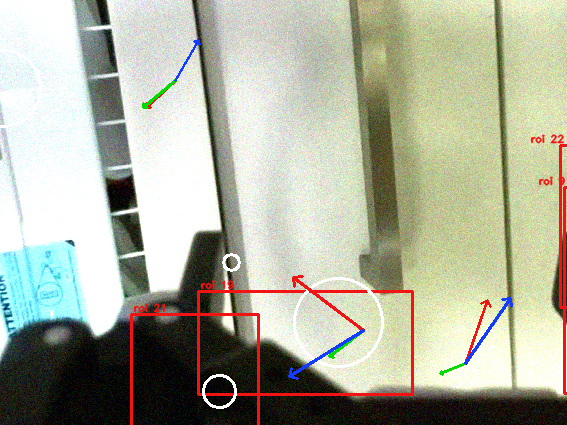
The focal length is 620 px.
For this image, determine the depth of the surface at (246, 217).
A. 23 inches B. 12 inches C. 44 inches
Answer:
B
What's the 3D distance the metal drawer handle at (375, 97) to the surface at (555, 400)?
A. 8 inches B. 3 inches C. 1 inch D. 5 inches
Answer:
A
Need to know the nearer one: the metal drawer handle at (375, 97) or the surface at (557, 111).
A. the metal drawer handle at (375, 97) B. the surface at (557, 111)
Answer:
A
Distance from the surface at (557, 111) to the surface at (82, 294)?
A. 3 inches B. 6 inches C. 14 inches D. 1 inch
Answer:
C
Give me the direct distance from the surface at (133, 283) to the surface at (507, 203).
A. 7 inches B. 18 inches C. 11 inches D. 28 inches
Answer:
C
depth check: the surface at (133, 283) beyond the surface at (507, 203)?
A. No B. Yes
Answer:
B
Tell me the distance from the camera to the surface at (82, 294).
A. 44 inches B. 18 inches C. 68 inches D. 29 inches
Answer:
B
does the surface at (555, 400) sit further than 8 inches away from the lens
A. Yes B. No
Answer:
B
